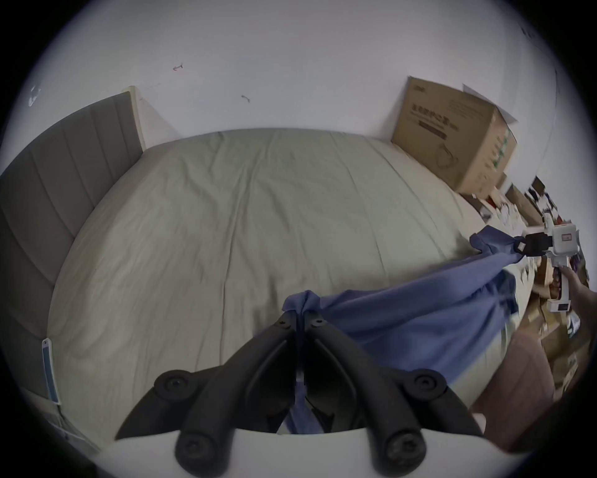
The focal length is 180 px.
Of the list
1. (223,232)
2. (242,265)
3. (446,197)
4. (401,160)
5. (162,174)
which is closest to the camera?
(242,265)

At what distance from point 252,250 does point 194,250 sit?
102 mm

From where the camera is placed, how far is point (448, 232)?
371mm

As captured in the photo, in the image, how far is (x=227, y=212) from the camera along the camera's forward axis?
0.329 metres

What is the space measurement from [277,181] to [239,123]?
1.994 ft

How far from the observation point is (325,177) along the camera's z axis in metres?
0.459

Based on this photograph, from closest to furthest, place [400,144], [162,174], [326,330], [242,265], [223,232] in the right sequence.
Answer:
[326,330]
[242,265]
[223,232]
[162,174]
[400,144]

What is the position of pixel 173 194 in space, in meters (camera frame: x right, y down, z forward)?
(-0.311, -0.111, 0.358)

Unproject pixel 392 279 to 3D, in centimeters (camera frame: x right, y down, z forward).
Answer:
(15.5, 6.7, 26.2)

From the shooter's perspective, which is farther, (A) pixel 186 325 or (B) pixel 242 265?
(B) pixel 242 265

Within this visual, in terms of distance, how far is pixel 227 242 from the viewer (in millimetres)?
281

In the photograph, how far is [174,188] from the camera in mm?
377

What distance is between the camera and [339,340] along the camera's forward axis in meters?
0.072

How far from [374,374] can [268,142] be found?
2.393 ft

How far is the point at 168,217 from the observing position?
30.7 cm

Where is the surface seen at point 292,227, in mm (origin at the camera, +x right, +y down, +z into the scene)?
(-11, -23, 319)

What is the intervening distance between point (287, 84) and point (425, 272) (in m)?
0.943

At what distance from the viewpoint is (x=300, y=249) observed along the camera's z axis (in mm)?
286

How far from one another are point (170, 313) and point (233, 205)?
0.235 meters

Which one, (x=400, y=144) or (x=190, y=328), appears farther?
(x=400, y=144)

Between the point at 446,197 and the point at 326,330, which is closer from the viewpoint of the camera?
the point at 326,330

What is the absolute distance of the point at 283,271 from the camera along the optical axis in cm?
25.7

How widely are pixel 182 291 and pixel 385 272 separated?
321 mm
